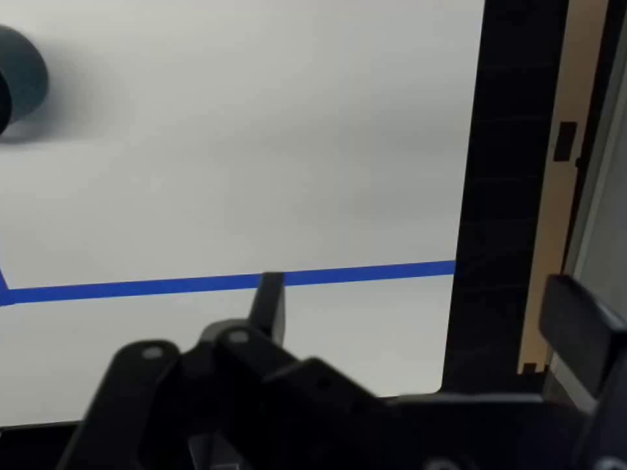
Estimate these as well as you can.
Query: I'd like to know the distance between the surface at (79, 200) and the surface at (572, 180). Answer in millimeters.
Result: 1581 millimeters.
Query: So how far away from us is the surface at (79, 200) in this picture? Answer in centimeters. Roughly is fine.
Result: 59 centimeters.
